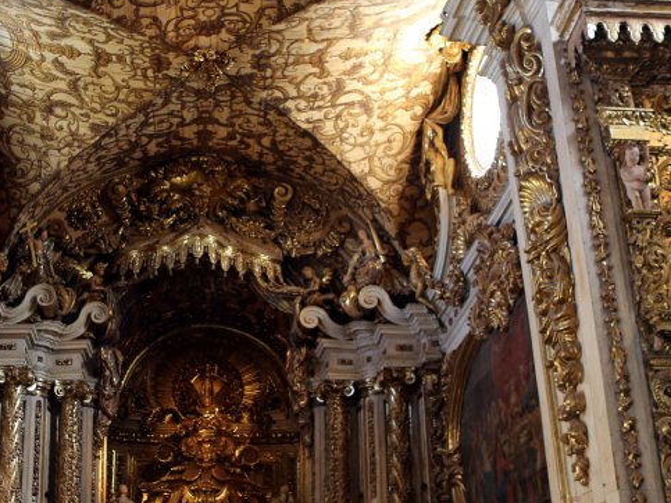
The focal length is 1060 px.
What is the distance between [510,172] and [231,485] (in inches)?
281

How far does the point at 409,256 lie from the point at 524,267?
4.38m

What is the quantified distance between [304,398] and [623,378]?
6.83 metres

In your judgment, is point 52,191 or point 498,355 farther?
point 52,191

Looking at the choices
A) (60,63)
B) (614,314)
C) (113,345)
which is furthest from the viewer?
(113,345)

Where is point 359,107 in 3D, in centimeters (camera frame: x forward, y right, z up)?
(1174, 25, 158)

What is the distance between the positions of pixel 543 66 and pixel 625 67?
531 mm

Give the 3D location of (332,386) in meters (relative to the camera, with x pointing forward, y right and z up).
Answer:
(12.32, -0.05, -1.56)

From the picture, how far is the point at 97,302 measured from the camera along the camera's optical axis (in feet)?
40.8

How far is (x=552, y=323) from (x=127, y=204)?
22.7ft

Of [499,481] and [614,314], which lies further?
[499,481]

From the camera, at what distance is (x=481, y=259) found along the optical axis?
386 inches

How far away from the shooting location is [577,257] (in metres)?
6.96

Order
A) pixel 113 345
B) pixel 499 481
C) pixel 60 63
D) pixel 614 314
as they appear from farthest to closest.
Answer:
1. pixel 113 345
2. pixel 60 63
3. pixel 499 481
4. pixel 614 314

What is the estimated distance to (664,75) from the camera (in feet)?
25.0

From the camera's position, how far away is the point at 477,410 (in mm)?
10027

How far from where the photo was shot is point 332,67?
11322 millimetres

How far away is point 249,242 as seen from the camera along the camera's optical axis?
1283 cm

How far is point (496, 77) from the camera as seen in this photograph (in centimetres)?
827

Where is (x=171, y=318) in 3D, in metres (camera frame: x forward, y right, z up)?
(14.16, -2.21, -0.91)

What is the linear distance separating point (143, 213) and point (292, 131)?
86.5 inches

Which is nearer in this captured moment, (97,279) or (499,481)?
(499,481)

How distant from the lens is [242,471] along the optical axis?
13.7m
